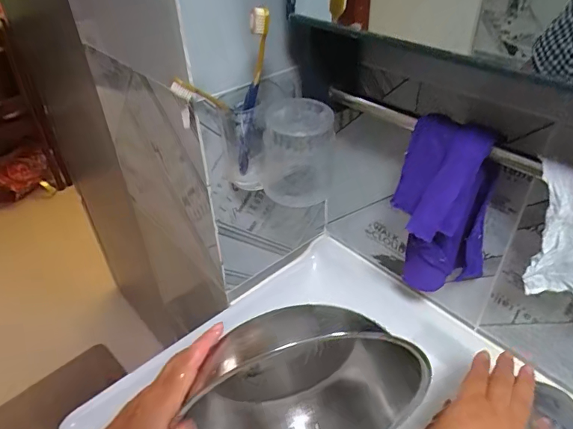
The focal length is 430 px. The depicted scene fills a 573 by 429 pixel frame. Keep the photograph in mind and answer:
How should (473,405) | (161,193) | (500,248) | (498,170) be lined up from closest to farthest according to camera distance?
(473,405) < (498,170) < (500,248) < (161,193)

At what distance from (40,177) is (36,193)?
94 mm

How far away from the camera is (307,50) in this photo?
0.482 metres

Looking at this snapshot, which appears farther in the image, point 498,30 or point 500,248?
point 498,30

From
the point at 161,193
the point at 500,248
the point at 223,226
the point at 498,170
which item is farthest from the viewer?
the point at 161,193

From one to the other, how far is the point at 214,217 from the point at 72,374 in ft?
4.447

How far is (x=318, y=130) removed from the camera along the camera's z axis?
0.412 metres

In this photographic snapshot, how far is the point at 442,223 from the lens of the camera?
42.4 cm

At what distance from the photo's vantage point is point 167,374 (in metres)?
0.381

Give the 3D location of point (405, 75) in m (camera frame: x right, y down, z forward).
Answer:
(0.139, -0.162, 0.497)

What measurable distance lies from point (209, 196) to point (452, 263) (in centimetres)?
30.5

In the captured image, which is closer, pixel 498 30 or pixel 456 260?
pixel 456 260

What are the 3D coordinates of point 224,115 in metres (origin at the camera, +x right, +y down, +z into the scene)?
(-0.066, -0.106, 0.453)

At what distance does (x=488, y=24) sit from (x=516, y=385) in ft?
4.236

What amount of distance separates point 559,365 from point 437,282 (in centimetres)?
16.9

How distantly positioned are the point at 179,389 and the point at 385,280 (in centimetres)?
39.3

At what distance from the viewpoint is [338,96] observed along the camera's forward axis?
518 millimetres

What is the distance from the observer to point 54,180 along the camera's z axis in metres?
2.284

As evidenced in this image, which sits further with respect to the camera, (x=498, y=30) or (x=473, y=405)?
(x=498, y=30)

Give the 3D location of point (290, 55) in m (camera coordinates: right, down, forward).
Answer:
(0.005, -0.190, 0.508)

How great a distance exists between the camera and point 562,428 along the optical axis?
41.8cm

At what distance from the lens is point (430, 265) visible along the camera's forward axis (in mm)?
520

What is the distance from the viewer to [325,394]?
20.79 inches
